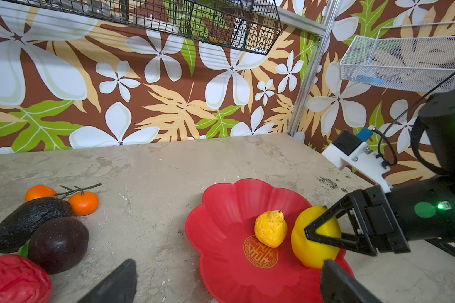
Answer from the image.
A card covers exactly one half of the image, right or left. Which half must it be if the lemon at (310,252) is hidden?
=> right
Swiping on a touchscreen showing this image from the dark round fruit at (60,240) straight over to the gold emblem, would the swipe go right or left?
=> right
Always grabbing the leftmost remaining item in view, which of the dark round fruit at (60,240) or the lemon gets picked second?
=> the lemon
